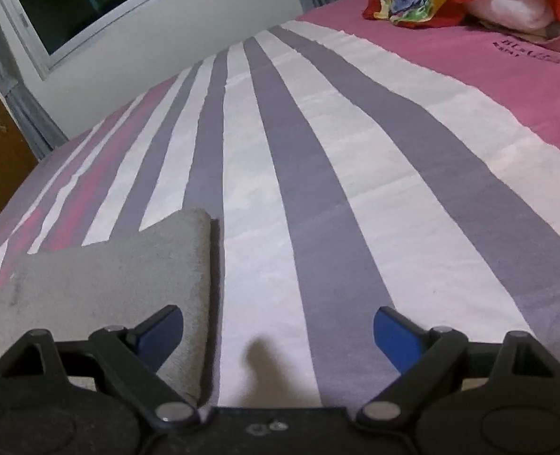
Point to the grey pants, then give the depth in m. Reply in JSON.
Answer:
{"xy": [100, 286], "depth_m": 0.295}

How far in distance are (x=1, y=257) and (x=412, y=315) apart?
758mm

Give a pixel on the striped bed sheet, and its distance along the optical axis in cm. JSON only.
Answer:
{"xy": [336, 191], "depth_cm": 26.6}

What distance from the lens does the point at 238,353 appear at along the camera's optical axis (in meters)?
0.19

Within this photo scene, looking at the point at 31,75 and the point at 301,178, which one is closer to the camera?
the point at 301,178

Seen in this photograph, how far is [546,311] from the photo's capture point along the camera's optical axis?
0.13m

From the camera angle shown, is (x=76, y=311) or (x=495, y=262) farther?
(x=76, y=311)

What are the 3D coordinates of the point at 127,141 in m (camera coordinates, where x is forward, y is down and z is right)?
(0.665, -0.182, -0.320)

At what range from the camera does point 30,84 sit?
158.7 cm

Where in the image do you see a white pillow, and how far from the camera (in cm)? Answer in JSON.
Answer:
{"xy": [511, 10], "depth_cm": 33.4}

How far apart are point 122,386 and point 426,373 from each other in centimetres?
6.7

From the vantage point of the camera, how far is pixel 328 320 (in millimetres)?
187

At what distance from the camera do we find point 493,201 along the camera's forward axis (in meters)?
0.20

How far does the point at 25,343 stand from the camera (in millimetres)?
71

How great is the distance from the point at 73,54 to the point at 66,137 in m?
0.53

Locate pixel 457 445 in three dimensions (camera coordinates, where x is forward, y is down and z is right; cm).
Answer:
(4.3, 3.6, 2.9)

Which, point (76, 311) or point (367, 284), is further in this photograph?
point (76, 311)

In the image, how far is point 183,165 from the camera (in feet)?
1.40

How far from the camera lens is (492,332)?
0.14 metres

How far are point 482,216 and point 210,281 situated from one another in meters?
0.19
